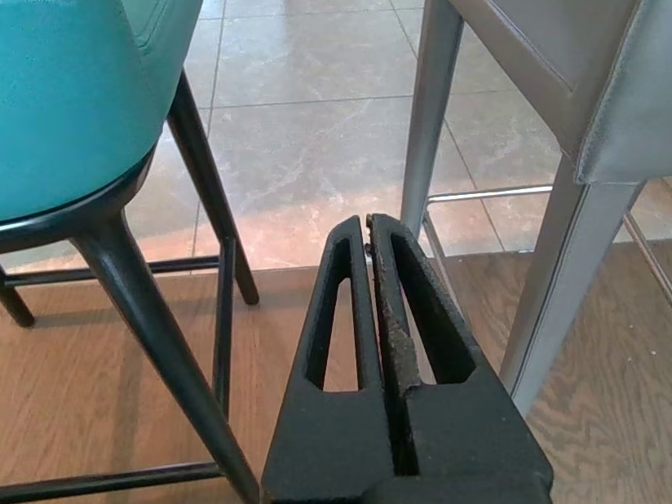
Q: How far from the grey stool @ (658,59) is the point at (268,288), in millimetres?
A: about 768 millimetres
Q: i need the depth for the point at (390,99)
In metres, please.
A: about 1.418 metres
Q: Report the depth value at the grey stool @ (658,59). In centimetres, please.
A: about 28.1 centimetres
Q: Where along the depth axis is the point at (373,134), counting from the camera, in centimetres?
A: about 130.2 centimetres
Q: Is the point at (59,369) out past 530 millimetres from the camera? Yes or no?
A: yes
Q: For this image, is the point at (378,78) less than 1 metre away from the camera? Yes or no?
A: no
